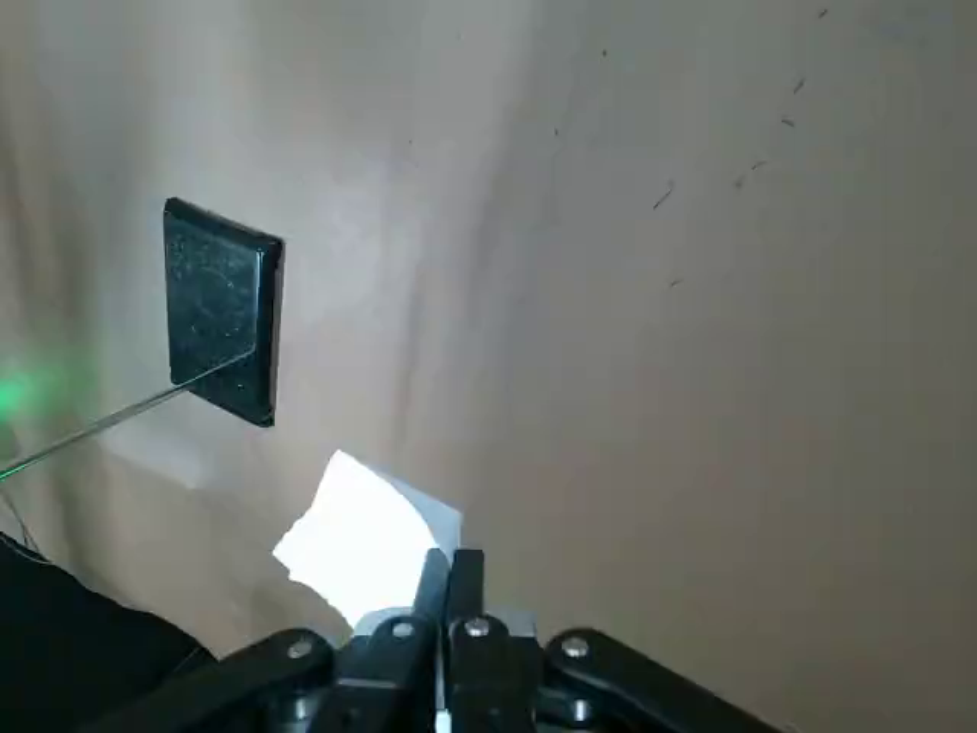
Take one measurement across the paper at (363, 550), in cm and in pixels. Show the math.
Actual size ≈ 4.0 cm
Edges: (330, 604), (405, 485)
Size in pixels = √((405 − 330)² + (604 − 485)²) = 141 px
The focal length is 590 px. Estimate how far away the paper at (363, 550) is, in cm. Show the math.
Distance from the camera = focal length × actual size ÷ size in pixels = 590 × 4.0 ÷ 141 = 16.7 cm
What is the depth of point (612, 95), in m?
0.382
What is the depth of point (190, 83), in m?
0.509
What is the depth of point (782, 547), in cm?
45.3
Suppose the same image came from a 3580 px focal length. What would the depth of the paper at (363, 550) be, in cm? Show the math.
Distance from the camera = focal length × actual size ÷ size in pixels = 3580 × 4.0 ÷ 141 = 101.6 cm
